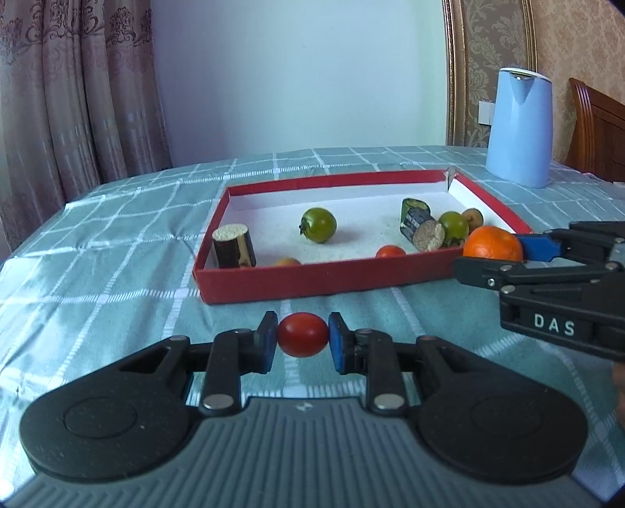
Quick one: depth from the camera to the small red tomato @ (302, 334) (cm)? About 14.0 centimeters.
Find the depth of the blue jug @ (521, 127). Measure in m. About 0.407 meters.
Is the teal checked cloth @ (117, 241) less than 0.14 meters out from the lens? No.
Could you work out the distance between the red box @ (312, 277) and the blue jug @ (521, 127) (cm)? About 51.9 centimeters.
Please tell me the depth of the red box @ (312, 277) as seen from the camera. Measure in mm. About 216 millimeters.
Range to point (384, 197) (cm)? About 38.2 centimeters.
